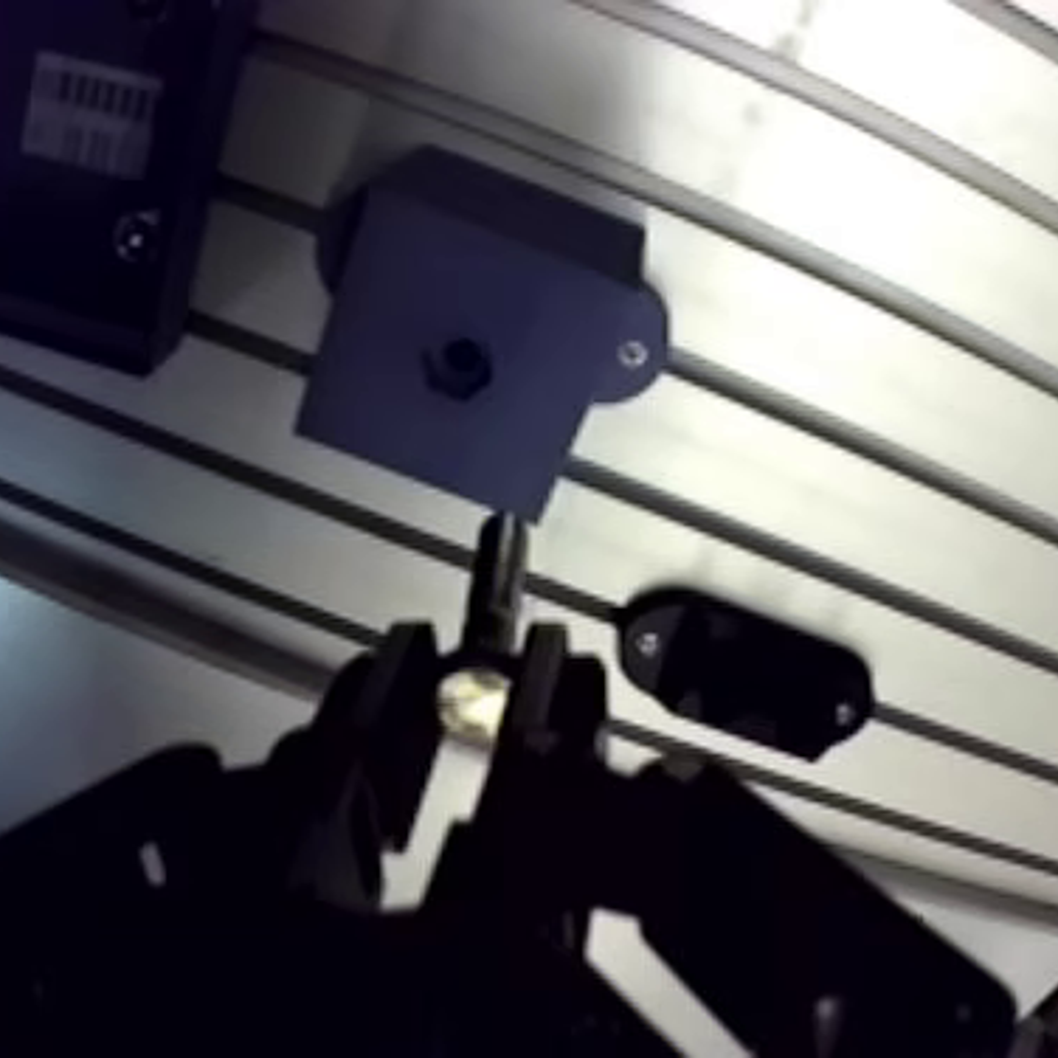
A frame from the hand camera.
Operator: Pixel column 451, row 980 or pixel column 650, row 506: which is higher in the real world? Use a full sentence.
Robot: The one that's higher is pixel column 451, row 980.
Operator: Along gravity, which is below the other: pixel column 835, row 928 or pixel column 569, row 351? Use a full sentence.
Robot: The one that's lower is pixel column 569, row 351.
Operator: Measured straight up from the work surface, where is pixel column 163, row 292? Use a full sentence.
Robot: Pixel column 163, row 292 is 2.6 centimetres above the work surface.
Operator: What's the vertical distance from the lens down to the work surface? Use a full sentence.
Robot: The camera is 33.2 centimetres above the work surface.
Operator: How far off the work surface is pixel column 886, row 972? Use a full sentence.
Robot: Pixel column 886, row 972 is 26.9 centimetres above the work surface.
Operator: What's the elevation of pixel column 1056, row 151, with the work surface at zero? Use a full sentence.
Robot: Pixel column 1056, row 151 is 0.0 centimetres above the work surface.
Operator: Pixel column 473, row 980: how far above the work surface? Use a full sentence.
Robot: Relative to the work surface, the height of pixel column 473, row 980 is 27.5 centimetres.
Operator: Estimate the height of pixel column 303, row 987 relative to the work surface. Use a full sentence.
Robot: Pixel column 303, row 987 is 27.7 centimetres above the work surface.
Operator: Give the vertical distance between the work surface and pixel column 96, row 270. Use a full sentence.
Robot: Relative to the work surface, the height of pixel column 96, row 270 is 1.9 centimetres.
